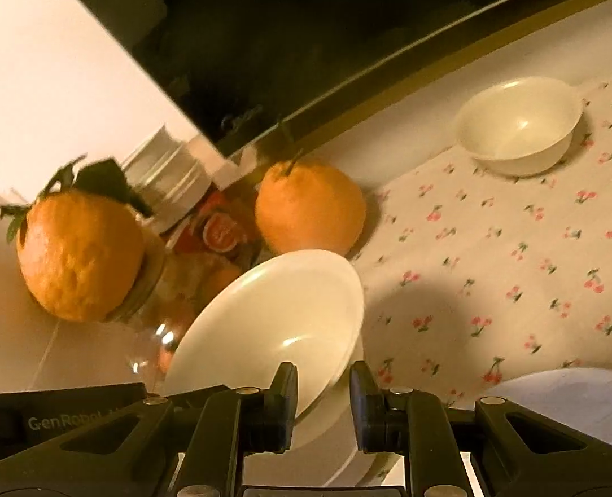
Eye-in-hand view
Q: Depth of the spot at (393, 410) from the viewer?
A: Approx. 9.4 cm
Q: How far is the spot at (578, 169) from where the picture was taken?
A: Approx. 27.2 cm
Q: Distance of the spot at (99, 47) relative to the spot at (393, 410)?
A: Approx. 53.9 cm
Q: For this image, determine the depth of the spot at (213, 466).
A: Approx. 6.3 cm
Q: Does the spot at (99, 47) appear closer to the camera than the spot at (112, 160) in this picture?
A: No
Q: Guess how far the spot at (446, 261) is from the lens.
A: Approx. 29.9 cm
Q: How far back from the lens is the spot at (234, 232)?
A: Approx. 40.3 cm
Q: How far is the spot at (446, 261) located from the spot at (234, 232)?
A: Approx. 20.3 cm
